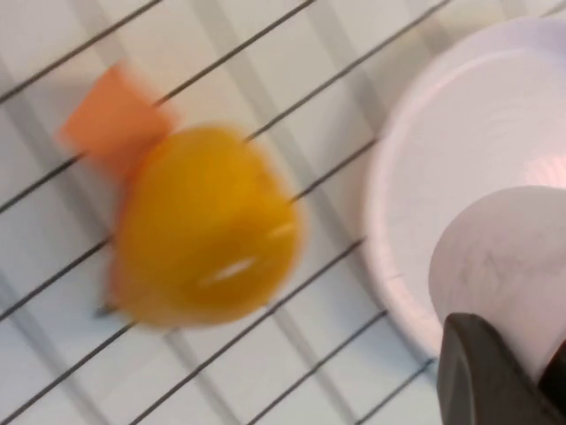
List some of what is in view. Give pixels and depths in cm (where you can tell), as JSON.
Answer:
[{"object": "cup", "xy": [508, 266]}, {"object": "orange fruit toy", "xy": [204, 227], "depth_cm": 21.3}]

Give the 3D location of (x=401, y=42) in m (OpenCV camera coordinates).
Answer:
(0.071, -0.107, 0.330)

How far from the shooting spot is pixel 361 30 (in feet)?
1.062

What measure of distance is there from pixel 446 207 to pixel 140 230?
0.618 feet

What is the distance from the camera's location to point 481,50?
0.322 metres

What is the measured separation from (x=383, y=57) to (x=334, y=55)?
1.21 inches

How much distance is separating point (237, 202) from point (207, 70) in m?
0.123

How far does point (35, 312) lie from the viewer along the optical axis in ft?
0.933

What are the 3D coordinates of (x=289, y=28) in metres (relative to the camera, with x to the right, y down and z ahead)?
(0.003, -0.110, 0.314)

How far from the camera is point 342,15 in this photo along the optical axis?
0.321 metres

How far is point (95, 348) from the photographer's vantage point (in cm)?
29.0

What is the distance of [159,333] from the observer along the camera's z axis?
0.297 meters

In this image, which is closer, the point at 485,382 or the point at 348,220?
the point at 485,382

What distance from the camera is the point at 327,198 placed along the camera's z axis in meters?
0.319

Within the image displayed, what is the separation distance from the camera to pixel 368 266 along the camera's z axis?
325 mm

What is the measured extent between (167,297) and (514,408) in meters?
0.163

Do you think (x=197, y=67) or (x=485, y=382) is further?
(x=197, y=67)
